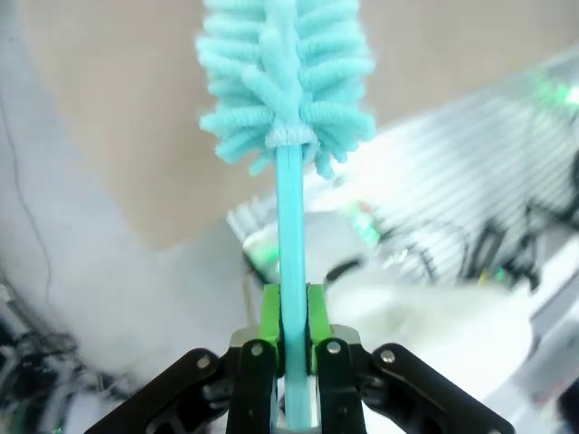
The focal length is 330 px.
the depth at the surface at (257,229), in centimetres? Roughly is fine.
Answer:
57 centimetres
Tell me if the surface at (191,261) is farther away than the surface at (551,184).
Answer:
Yes
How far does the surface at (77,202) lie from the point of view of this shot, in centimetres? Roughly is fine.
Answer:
104 centimetres
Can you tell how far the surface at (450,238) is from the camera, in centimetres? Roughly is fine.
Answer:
65 centimetres
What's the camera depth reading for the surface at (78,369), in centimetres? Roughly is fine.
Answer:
126 centimetres
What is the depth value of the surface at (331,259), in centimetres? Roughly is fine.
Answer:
43 centimetres
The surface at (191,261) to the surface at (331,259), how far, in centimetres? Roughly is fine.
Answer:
91 centimetres
